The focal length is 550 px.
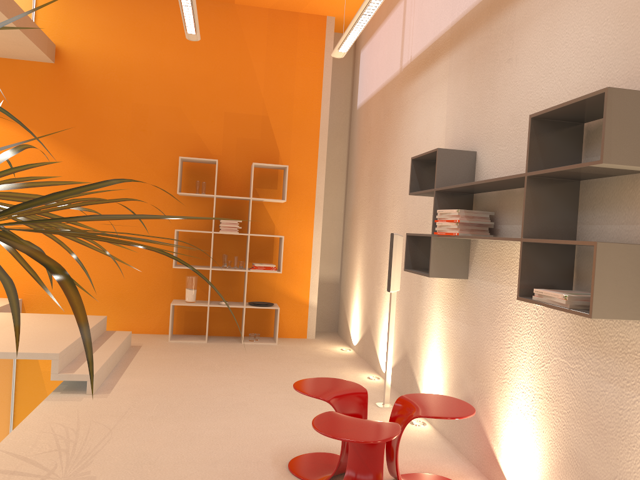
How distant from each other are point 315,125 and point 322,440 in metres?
4.08

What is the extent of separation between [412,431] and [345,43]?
9.72 feet

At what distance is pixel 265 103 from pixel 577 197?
4.67 metres

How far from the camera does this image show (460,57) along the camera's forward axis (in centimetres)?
373

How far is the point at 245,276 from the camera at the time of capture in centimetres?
627

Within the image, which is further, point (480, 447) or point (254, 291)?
point (254, 291)

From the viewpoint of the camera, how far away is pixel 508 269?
2947mm

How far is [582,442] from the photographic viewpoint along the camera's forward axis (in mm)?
2278

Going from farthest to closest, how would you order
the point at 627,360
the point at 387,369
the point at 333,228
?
the point at 333,228
the point at 387,369
the point at 627,360

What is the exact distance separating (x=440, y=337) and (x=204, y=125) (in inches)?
153

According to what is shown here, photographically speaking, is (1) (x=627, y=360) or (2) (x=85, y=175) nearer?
(1) (x=627, y=360)

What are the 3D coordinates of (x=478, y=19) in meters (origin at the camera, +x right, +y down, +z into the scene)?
(1.00, -1.39, 3.50)

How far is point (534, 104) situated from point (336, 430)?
1854mm

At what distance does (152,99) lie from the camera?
6.26 meters

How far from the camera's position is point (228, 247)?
6455 millimetres

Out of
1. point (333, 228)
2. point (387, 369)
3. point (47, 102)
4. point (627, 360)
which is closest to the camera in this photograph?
point (627, 360)

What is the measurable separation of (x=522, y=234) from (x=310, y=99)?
15.2 feet

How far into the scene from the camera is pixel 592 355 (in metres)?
2.25

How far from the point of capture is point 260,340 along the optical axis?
6.26 metres

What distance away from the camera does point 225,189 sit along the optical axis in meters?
6.43

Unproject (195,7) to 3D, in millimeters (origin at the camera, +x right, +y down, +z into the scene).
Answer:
(-880, -1652, 3932)

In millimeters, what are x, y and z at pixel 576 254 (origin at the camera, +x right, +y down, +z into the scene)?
(1107, 63, 2391)

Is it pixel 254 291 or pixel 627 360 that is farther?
pixel 254 291
